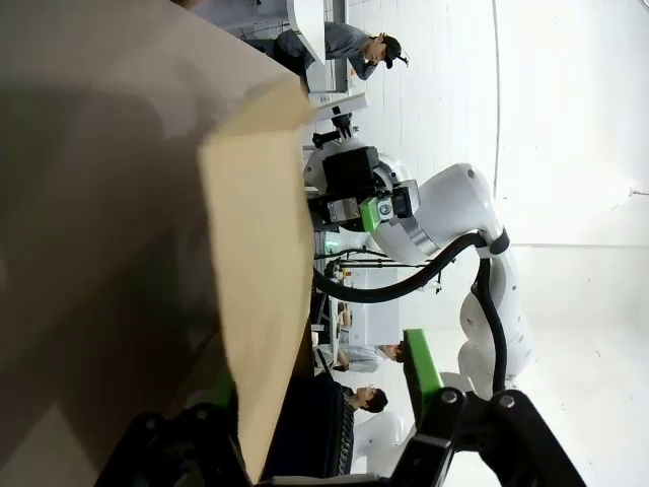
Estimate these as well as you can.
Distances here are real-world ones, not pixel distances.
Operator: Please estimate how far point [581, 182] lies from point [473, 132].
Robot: About 1.47 m, straight-line.
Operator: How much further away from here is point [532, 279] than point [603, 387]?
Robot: The gap is 0.89 m.
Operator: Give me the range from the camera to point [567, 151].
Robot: Its depth is about 3.46 m.
